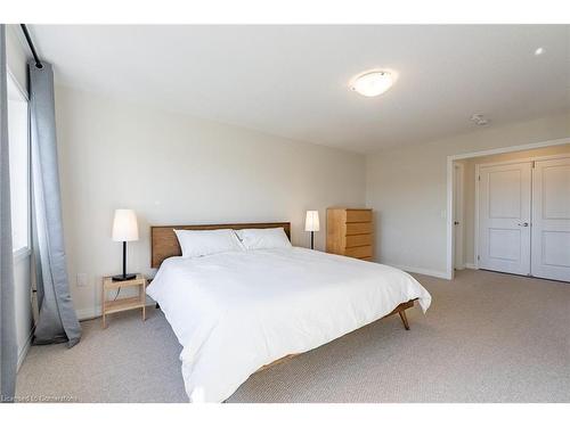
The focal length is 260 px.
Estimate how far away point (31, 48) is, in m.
1.808
